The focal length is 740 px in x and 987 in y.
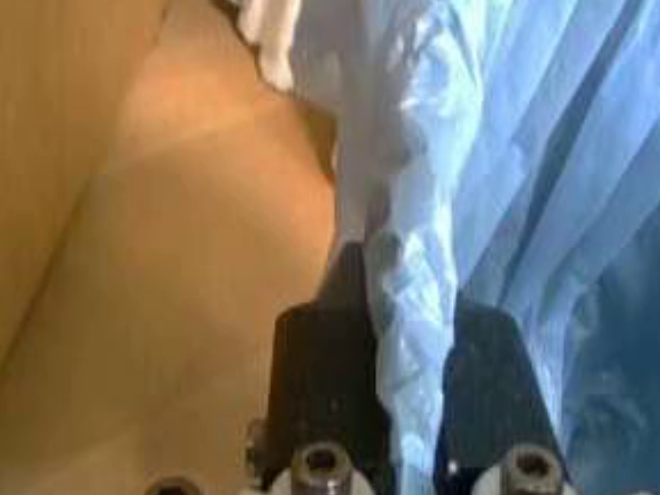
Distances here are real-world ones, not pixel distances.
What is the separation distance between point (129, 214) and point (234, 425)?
13.1cm

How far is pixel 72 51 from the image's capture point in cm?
40.4

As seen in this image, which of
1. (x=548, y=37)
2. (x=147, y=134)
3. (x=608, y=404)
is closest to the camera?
(x=548, y=37)

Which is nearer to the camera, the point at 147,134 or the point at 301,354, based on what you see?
the point at 301,354

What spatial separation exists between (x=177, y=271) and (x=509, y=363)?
0.401 meters

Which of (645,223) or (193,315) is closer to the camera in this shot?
(645,223)

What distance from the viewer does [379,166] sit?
0.108 meters

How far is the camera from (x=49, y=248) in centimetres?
45.1

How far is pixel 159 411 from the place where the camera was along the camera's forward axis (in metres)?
0.448

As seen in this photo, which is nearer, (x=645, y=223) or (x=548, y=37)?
(x=548, y=37)

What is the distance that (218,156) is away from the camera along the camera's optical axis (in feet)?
1.777

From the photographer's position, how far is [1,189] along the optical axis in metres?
0.366

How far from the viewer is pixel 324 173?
56.5 centimetres

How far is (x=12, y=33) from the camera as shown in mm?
331

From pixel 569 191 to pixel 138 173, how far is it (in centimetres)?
36.5

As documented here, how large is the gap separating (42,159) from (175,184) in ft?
0.412

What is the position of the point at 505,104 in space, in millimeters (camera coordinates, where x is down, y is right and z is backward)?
(-26, 43, -183)

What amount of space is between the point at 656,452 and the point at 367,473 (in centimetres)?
20.0

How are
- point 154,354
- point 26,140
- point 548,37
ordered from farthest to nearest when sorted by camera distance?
1. point 154,354
2. point 26,140
3. point 548,37

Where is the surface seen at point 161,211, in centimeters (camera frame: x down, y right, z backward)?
(-1.8, -11.4, -50.8)

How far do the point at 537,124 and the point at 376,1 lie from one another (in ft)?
0.303

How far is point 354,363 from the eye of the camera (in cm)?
11.0

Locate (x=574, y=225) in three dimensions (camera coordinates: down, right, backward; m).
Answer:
(-0.005, 0.072, -0.221)
